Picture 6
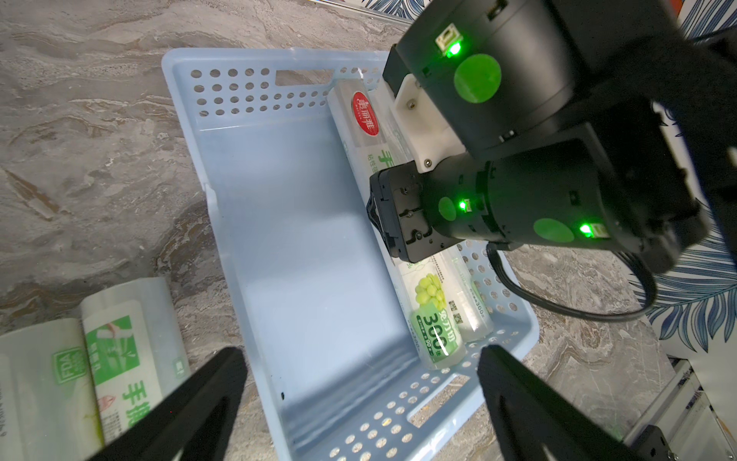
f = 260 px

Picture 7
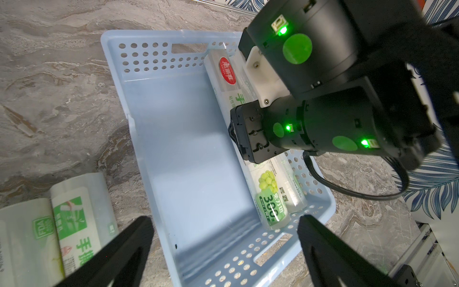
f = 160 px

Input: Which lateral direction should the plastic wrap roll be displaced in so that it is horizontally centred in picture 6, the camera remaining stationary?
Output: right
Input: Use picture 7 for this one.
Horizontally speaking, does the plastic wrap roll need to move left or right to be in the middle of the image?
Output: right
